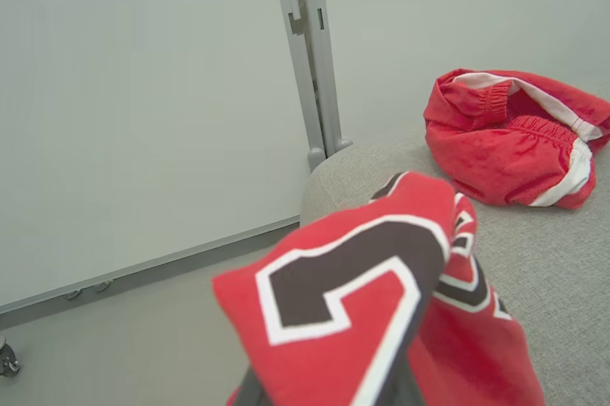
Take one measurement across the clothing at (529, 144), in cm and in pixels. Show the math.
Physical size ≈ 16.6 cm
Edge pixels: (426, 107), (593, 168)
Size in pixels = sqrt((593 - 426)^2 + (168 - 107)^2) = 178 px
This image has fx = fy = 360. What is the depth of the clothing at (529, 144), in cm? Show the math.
Distance from the camera = focal length * physical size / size in pixels = 360 * 16.6 / 178 = 33.6 cm
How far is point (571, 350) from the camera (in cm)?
22.8
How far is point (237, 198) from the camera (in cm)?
85.4
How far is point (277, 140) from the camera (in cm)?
79.7
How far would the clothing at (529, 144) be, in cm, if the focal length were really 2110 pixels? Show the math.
Distance from the camera = focal length * physical size / size in pixels = 2110 * 16.6 / 178 = 196.8 cm
